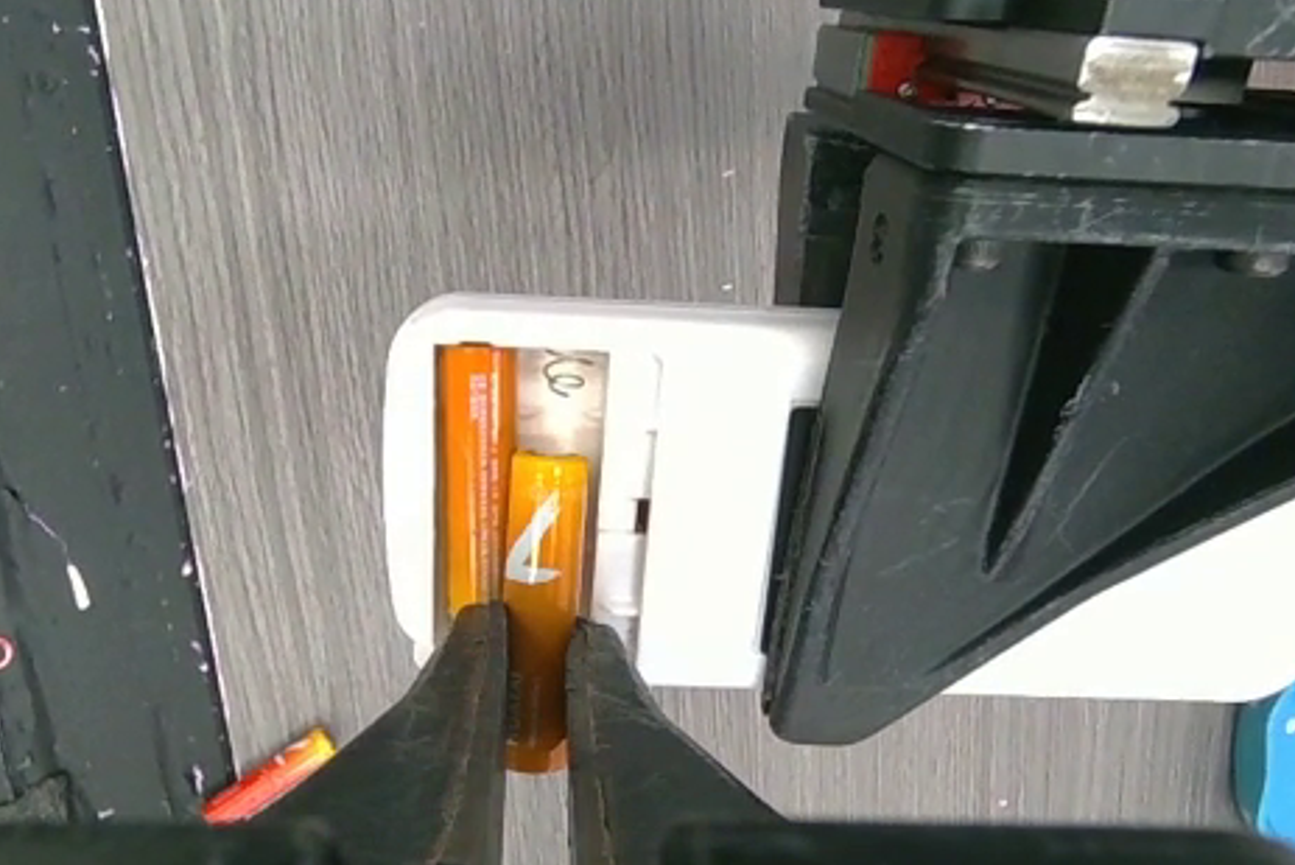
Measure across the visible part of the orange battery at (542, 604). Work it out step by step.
Real span ≈ 4.0 cm
Endpoints: (533, 772), (550, 458)
Span in pixels = √((550 - 533)² + (772 - 458)²) = 314 px
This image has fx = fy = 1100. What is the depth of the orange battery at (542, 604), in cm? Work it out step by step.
Depth = focal length · real span / span in pixels = 1100 · 4.0 / 314 = 14.0 cm
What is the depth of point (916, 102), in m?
0.117
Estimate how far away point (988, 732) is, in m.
0.430
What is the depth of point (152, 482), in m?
0.304
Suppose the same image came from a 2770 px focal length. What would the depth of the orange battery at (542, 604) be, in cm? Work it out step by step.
Depth = focal length · real span / span in pixels = 2770 · 4.0 / 314 = 35.3 cm
